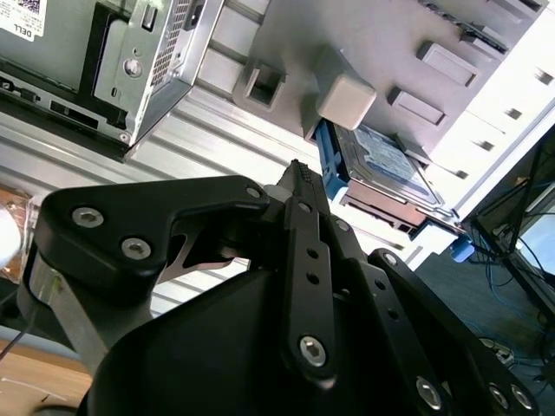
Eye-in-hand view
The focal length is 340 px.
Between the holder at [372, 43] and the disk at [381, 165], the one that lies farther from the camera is the holder.
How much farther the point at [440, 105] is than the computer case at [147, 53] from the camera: 6.6 inches.
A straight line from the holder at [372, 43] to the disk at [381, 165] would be 5.0 inches long.
